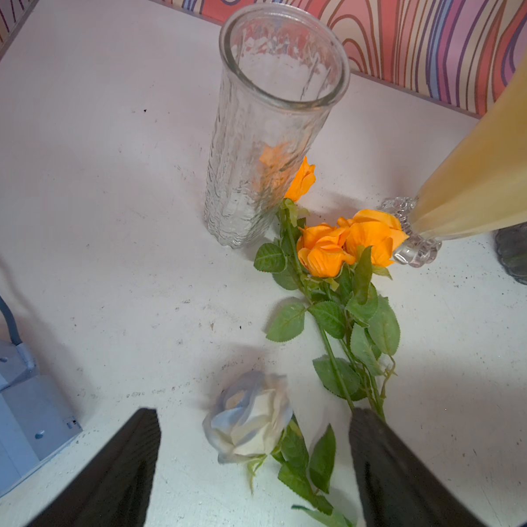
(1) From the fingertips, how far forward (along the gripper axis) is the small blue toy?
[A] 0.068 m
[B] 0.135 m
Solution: A
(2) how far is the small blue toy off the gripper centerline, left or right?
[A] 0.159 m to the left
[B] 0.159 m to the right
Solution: A
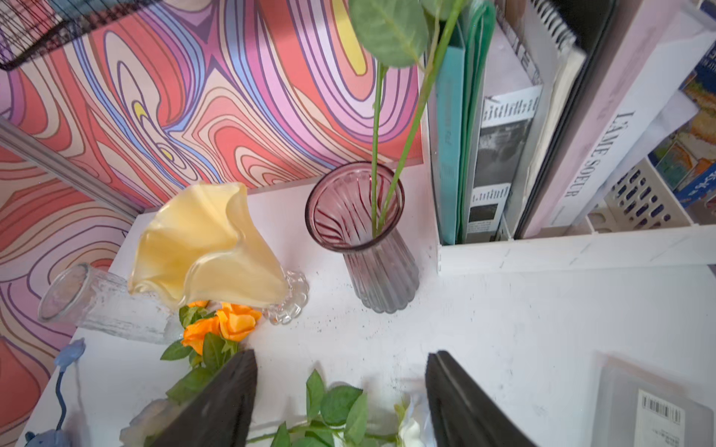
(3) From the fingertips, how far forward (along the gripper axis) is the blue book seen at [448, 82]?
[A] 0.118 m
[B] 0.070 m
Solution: A
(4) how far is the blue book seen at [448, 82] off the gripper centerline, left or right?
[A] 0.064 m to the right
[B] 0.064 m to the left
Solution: A
